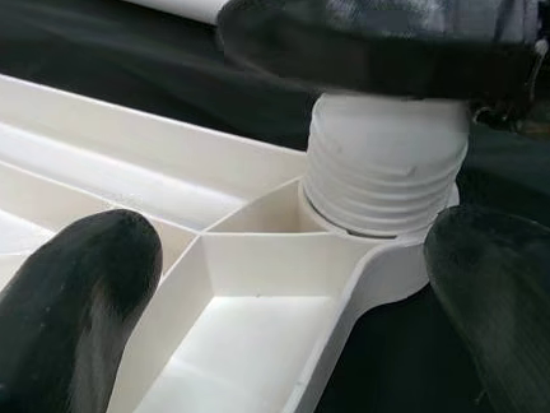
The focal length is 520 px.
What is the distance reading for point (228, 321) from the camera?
7.23 inches

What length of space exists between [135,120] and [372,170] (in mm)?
123

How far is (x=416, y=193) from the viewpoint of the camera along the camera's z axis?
6.20 inches

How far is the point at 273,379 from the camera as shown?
6.53 inches

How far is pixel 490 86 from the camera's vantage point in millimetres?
113

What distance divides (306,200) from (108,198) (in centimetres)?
10.1

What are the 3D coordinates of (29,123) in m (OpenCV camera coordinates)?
(-0.130, -0.044, 0.266)

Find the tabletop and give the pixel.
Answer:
(29,168)

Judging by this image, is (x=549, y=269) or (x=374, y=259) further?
(x=374, y=259)

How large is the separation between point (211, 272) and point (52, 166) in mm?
119

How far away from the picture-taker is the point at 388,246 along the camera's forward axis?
0.546 ft

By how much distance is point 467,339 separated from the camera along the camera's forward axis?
8.8 cm

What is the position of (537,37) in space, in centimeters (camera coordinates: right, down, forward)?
(5.4, -3.5, 10.7)

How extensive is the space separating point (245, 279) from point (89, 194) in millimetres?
80

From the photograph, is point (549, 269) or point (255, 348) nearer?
point (549, 269)

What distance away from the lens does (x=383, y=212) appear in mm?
163

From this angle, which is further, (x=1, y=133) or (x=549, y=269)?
(x=1, y=133)

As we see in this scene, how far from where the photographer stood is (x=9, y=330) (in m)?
0.06
